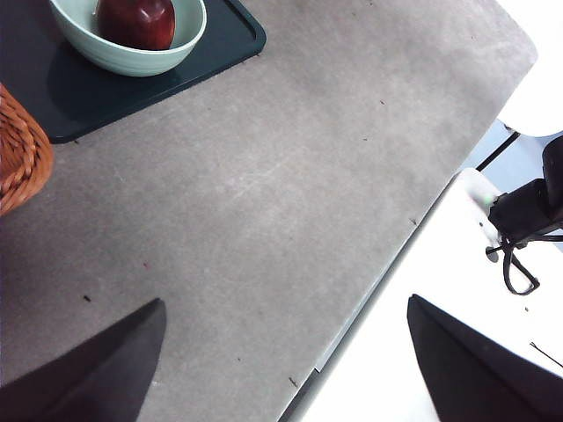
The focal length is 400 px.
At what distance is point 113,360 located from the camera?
9.2 cm

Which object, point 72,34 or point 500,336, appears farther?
point 500,336

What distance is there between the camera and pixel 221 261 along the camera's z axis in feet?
1.053

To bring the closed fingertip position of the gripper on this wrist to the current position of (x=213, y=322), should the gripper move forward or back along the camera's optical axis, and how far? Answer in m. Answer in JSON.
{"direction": "forward", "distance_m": 0.175}

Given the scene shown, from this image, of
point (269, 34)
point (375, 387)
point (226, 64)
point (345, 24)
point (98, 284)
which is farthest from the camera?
point (345, 24)

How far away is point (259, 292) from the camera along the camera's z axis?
1.063 ft

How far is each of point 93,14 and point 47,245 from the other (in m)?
0.215

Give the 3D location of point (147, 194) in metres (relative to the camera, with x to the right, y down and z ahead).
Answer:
(-0.111, -0.013, 0.316)

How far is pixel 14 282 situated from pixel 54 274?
0.022 meters

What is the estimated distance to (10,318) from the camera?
0.805ft

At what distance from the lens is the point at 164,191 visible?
0.324 metres

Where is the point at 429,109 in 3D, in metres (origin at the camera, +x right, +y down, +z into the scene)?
(0.190, -0.138, 0.540)

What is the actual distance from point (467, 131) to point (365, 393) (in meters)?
0.395

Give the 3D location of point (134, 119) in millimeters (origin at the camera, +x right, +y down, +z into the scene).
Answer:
(-130, -78, 339)

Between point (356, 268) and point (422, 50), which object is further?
point (422, 50)

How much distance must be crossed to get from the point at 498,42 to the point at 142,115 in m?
0.668

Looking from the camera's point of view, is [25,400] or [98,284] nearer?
[25,400]

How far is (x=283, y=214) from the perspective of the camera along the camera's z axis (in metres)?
0.366

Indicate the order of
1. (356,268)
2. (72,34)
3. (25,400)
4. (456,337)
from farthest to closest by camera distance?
(356,268), (72,34), (456,337), (25,400)

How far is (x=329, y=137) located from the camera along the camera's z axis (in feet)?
1.424

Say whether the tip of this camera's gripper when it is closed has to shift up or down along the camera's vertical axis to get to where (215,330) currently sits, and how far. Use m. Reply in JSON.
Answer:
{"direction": "down", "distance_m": 0.058}

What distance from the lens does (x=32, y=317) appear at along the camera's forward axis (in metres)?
0.250

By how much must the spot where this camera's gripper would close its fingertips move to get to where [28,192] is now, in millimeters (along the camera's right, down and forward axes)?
(-145, -40, 99)

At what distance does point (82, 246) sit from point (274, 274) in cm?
14.7

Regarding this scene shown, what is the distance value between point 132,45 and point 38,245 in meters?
0.172

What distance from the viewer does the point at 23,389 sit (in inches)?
2.97

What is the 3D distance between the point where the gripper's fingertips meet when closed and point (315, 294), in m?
0.228
